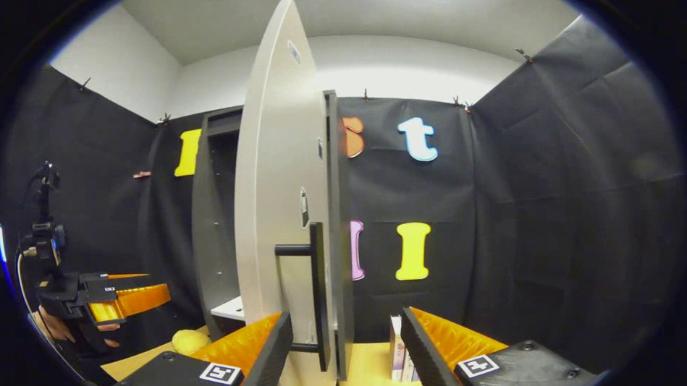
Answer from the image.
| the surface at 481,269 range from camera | 93.2 cm |
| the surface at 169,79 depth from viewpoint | 151.8 cm |
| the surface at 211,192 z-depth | 62.9 cm |
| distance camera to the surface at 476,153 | 112.3 cm |
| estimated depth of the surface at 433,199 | 108.5 cm |
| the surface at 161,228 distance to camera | 104.8 cm |
